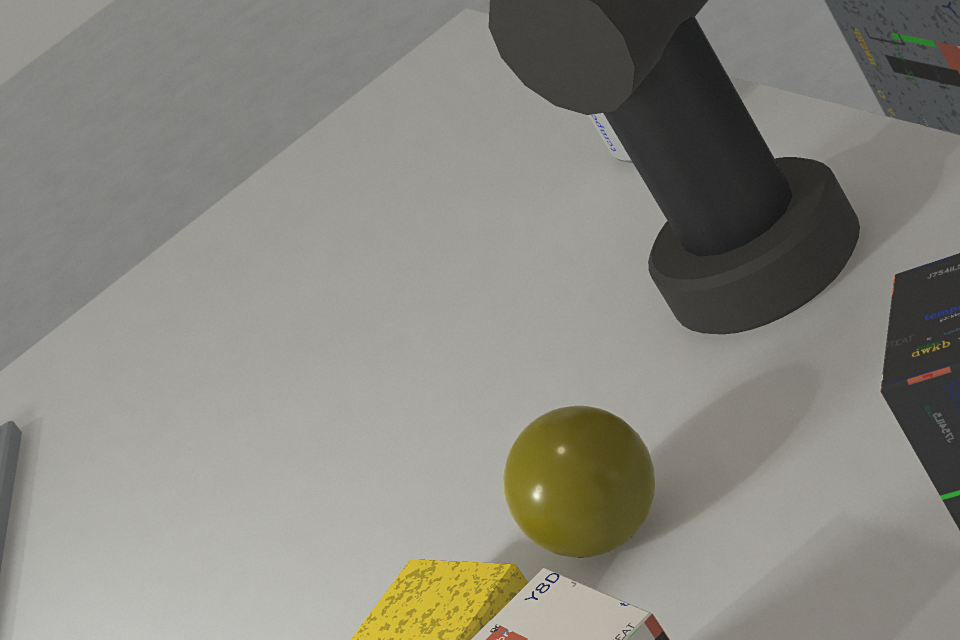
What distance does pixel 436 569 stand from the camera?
1.013m

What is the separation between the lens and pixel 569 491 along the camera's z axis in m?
0.969

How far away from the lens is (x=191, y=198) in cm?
405.8

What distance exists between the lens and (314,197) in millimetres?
1516

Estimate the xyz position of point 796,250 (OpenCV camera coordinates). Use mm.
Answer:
(149, -33, 1071)

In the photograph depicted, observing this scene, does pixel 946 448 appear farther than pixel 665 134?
No

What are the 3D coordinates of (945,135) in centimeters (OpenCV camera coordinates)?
(23.4, -9.3, 114.3)

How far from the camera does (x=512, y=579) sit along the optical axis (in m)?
0.981

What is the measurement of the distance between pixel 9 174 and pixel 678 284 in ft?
12.484

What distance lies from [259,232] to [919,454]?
0.873m

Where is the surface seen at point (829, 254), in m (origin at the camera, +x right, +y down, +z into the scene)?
(0.166, -0.031, 1.081)

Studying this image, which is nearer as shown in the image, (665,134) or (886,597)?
(886,597)

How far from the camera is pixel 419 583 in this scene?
1011 mm

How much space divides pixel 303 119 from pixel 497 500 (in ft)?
9.964

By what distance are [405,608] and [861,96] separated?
214.7 cm

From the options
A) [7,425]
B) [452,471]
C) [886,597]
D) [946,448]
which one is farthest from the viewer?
[7,425]

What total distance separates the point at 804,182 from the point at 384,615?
29.8cm

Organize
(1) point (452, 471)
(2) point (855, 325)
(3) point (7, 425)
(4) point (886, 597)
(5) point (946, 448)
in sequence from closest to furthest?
(5) point (946, 448) → (4) point (886, 597) → (2) point (855, 325) → (1) point (452, 471) → (3) point (7, 425)

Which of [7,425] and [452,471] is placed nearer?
[452,471]

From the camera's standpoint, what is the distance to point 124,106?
184.67 inches

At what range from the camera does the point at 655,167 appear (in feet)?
3.524

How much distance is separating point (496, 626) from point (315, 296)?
53.9cm

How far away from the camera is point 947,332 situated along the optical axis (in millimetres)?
691
